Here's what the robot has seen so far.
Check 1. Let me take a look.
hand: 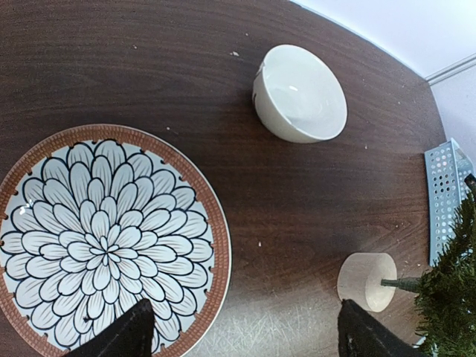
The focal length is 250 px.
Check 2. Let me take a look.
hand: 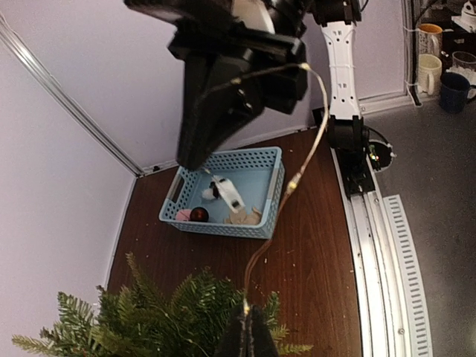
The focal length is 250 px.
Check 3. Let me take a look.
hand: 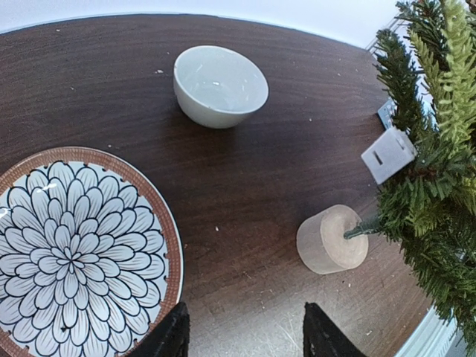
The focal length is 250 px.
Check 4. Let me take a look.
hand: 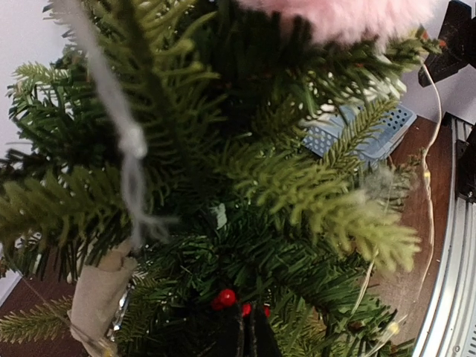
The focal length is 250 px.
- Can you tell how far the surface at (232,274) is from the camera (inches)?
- It's 5.3 in away.
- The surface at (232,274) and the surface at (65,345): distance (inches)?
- Roughly 17.0 in.
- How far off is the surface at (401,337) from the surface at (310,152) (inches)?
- roughly 15.4 in
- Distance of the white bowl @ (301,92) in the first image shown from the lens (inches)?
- Approximately 11.6 in.
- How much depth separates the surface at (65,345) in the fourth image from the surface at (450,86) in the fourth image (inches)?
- Around 7.2 in, I think.
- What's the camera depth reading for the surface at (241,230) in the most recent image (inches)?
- Somewhere near 6.2 in.
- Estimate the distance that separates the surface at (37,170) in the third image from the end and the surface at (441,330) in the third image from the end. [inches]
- It's about 40.4 in.
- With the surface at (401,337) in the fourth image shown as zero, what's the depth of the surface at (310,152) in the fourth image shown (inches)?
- 9.8 in, approximately.
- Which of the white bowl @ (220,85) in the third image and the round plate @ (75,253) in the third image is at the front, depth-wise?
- I'd say the round plate.
